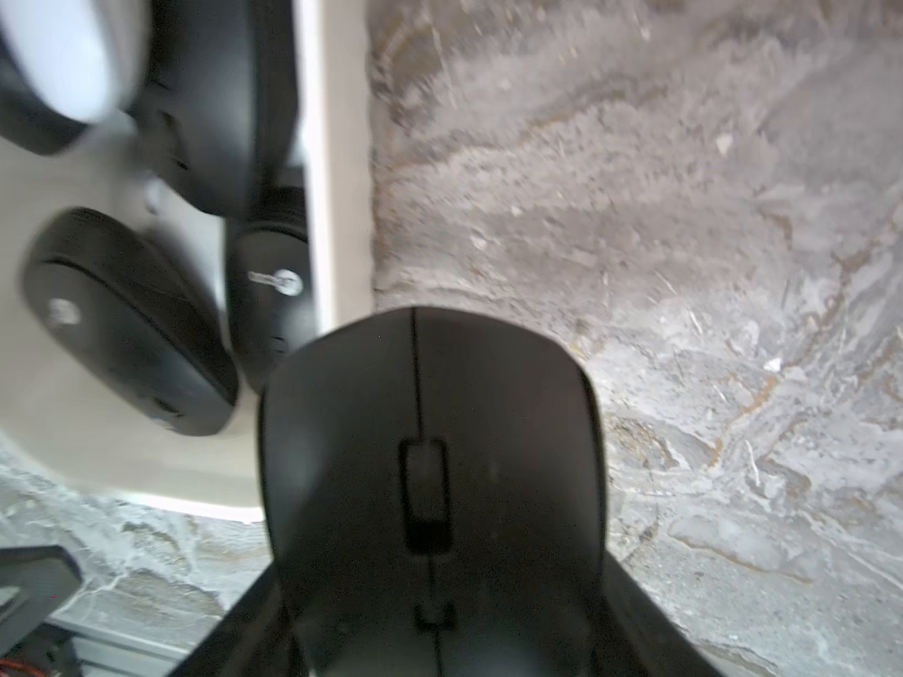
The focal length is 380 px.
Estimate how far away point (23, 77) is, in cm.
11.5
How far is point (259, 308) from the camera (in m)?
0.16
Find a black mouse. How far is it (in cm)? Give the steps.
Position in the image: (109, 299)
Edge pixels: (93, 373), (177, 277)
Apparent size = √((177 − 93)² + (373 − 277)²) = 128 px
Real size ≈ 4.8 cm
Distance = focal length × real size ÷ apparent size = 380 × 4.8 ÷ 128 = 14.2 cm
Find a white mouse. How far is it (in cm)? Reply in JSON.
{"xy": [79, 43], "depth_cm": 9.3}
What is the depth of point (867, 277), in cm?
14.4
